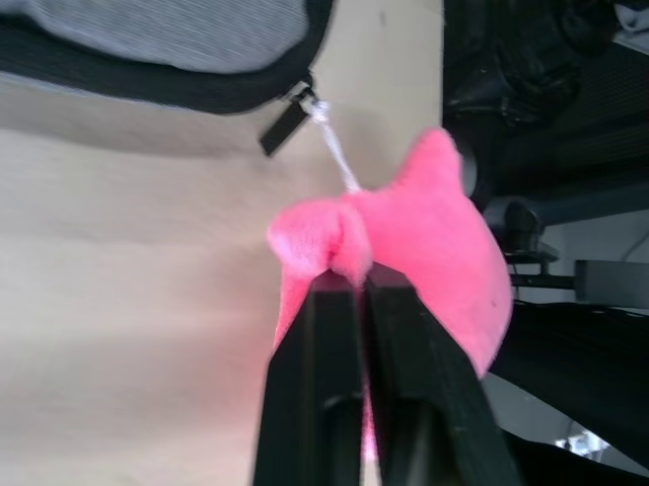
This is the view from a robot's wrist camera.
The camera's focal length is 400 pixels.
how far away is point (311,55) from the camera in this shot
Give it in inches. Roughly 4.6 inches
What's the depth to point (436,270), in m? Roughly 0.120 meters
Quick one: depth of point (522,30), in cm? Roughly 29.0 centimeters
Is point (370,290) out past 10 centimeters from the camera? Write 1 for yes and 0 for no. 0
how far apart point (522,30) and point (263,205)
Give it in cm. Roughly 26.6 centimeters
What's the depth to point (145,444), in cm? Roughly 12.1 centimeters
